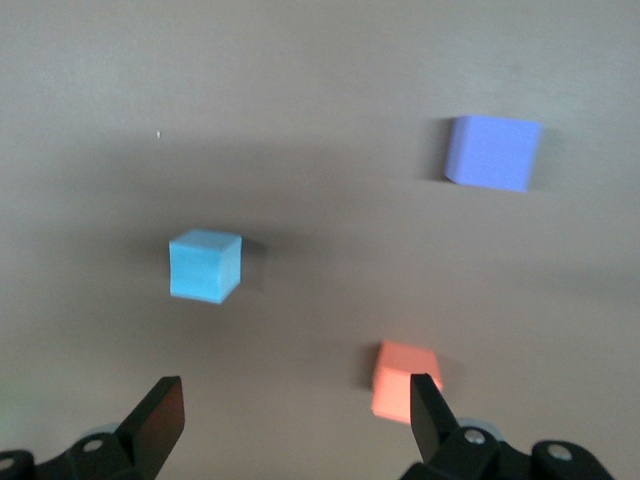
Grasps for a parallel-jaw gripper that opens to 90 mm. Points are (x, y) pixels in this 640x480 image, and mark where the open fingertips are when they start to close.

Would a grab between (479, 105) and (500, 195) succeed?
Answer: Yes

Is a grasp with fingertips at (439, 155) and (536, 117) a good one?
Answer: Yes

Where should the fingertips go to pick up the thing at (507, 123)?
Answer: [[440, 151], [536, 152]]

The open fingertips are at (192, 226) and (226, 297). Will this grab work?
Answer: Yes

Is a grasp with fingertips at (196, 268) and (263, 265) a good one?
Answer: No

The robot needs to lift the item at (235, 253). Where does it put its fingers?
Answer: [[179, 232], [233, 293]]

